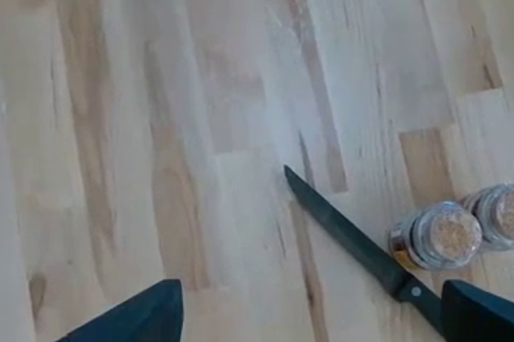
Question: State the lateral offset of the cork-topped spice jar at (506, 205) with respect to the gripper tips. Give it in mm. A rough figure will do. Tell me briefly.
Answer: Looks like 123 mm to the right.

